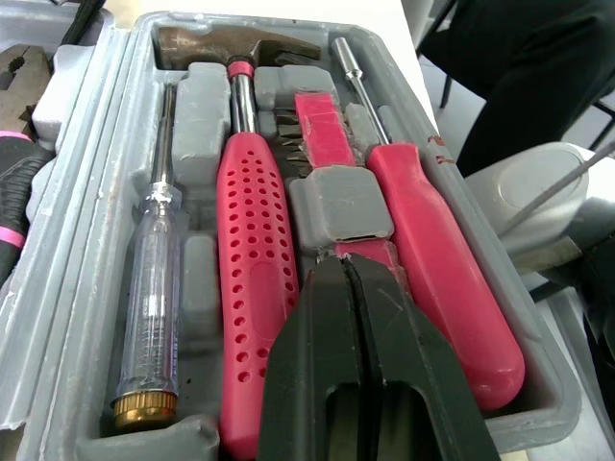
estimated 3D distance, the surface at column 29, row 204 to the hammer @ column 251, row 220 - 60 mm
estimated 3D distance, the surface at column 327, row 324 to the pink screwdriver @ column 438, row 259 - 48 mm
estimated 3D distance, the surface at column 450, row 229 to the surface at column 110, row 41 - 149 mm
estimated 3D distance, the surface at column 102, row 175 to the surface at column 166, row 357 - 60 mm
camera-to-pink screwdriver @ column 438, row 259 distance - 100 mm
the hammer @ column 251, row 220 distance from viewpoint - 104 mm
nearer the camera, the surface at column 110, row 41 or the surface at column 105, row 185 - the surface at column 105, row 185
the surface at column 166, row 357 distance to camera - 83 mm
